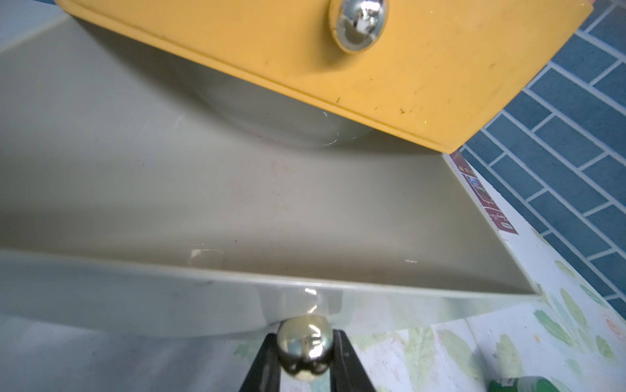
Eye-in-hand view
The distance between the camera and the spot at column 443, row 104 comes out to 4.9 in.
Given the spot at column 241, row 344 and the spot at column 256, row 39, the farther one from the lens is the spot at column 241, row 344.
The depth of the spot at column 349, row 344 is 3.3 in.
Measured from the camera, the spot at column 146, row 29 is 3.3 in away.
